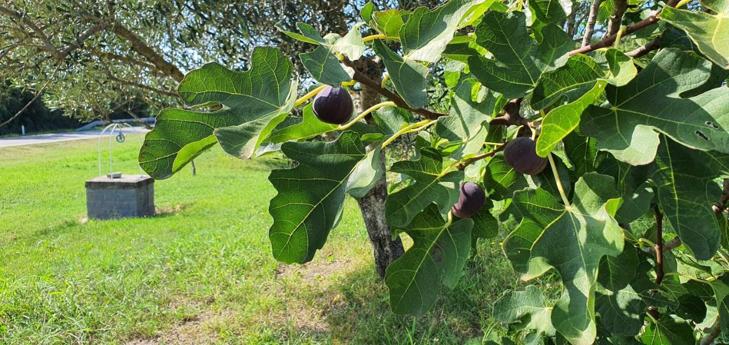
Quick one: depth of the green leaf seen at (x=228, y=122)?

750 mm

Tell me if the tree branch seen at (x=388, y=93) would slide into a 20 mm opening without touching the sides. (Y/N)

Y

